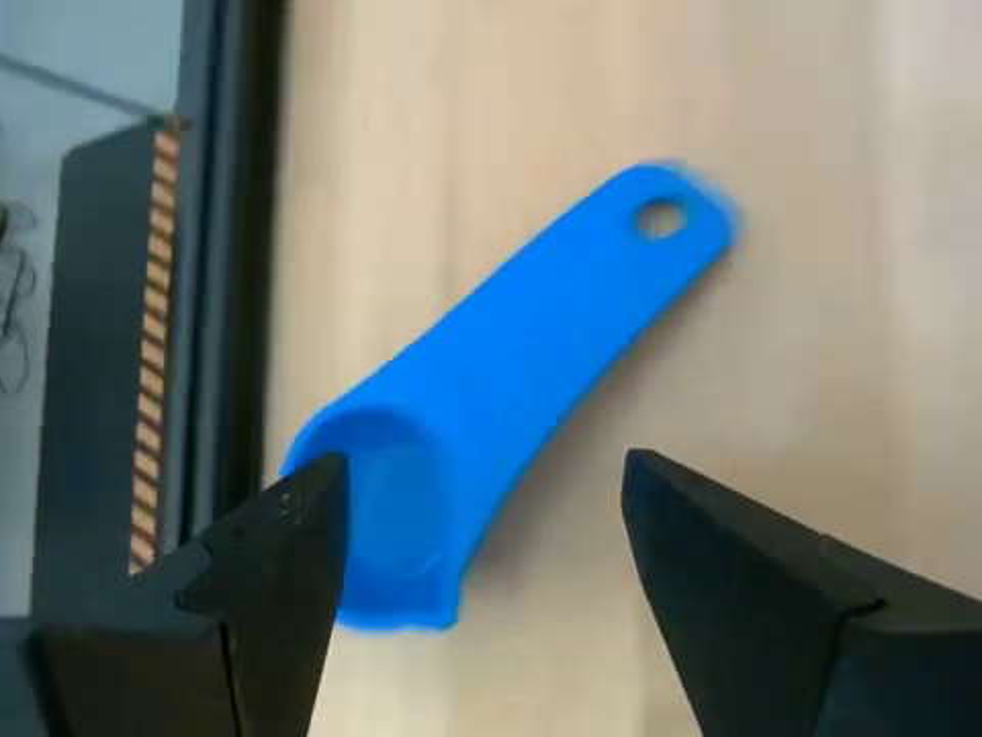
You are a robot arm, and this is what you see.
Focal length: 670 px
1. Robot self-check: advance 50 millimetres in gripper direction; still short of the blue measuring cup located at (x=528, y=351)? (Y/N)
N
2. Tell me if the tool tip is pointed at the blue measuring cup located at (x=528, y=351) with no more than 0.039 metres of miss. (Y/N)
Y
